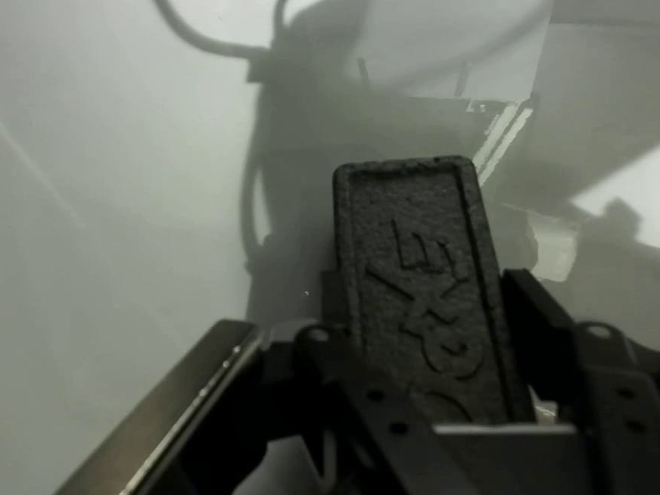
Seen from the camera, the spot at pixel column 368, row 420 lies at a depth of 9 centimetres.
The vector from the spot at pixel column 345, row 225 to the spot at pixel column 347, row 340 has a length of 6 centimetres.
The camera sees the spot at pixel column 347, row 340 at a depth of 12 centimetres.
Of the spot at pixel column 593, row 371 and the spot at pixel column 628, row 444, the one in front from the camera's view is the spot at pixel column 628, row 444.
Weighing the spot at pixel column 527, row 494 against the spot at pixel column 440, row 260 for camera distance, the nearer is the spot at pixel column 527, row 494.
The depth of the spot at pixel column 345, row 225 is 17 centimetres.
